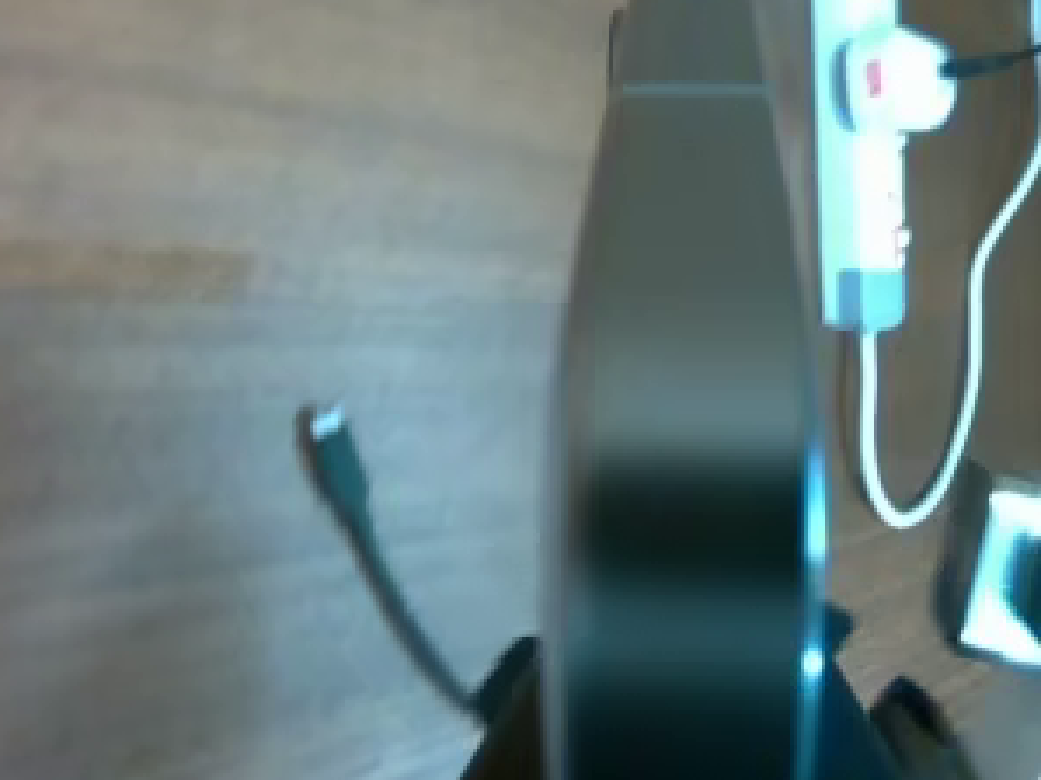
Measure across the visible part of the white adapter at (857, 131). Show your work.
Real size ≈ 5.6 cm
Edges: (817, 133), (928, 130)
Size in the image = √((928 − 817)² + (133 − 130)²) = 111 px
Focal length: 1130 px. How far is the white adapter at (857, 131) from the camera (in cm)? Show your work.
Depth = focal length × real size / size in the image = 1130 × 5.6 / 111 = 57.0 cm
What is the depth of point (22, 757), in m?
0.270
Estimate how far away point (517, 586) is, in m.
0.404
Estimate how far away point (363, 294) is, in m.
0.355
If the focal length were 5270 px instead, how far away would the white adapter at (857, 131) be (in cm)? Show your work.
Depth = focal length × real size / size in the image = 5270 × 5.6 / 111 = 265.9 cm
